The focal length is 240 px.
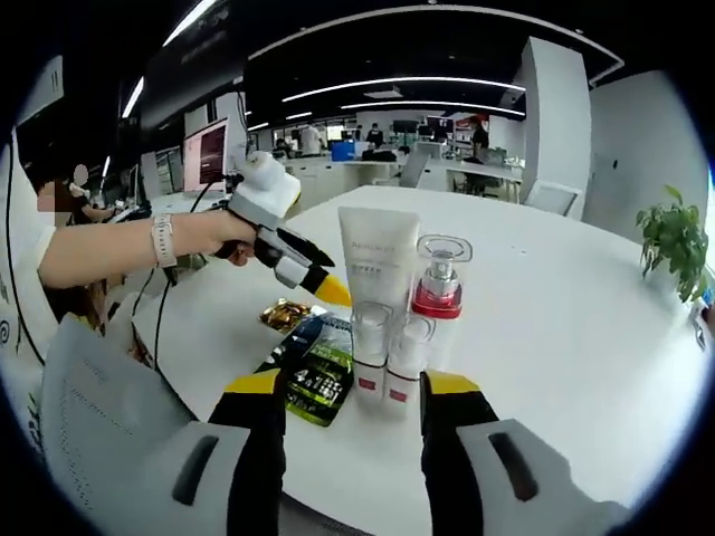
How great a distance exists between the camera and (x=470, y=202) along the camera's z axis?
2.897ft

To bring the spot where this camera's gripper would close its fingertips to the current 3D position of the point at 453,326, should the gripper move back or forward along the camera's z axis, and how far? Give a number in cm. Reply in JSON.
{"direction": "forward", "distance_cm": 3.2}

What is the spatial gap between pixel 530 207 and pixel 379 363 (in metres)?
1.220

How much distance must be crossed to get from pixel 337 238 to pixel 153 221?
448 millimetres

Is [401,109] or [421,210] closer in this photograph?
[421,210]

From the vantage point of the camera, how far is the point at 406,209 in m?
0.795

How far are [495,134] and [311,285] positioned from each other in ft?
21.047

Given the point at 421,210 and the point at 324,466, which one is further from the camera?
the point at 421,210

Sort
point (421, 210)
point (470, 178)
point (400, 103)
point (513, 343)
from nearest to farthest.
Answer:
1. point (513, 343)
2. point (421, 210)
3. point (470, 178)
4. point (400, 103)

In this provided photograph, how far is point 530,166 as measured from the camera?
6.715 feet

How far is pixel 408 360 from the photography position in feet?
0.498

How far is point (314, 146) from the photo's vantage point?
3.998m

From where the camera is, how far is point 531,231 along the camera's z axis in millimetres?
596

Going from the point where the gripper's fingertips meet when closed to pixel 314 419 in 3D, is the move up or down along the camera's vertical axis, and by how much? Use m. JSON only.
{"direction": "down", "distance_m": 0.096}

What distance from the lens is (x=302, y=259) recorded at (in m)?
0.268

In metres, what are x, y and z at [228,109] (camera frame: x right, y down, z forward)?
(-2.382, -3.022, 3.276)

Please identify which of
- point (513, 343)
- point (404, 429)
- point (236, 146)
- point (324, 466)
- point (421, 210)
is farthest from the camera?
point (236, 146)

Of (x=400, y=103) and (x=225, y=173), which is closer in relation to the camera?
(x=225, y=173)

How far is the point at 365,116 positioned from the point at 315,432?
6329mm

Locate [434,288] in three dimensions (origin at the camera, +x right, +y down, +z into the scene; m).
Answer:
(0.056, 0.014, 0.159)

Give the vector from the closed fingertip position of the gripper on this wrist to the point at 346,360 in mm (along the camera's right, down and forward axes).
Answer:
(-20, 53, 139)

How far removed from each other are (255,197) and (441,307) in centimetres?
20.7

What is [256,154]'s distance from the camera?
0.219m

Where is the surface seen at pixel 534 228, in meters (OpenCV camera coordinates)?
(0.612, -0.138, 0.623)

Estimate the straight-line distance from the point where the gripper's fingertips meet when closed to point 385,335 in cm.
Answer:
3.6

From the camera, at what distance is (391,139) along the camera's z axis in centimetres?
503.2

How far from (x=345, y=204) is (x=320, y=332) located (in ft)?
2.169
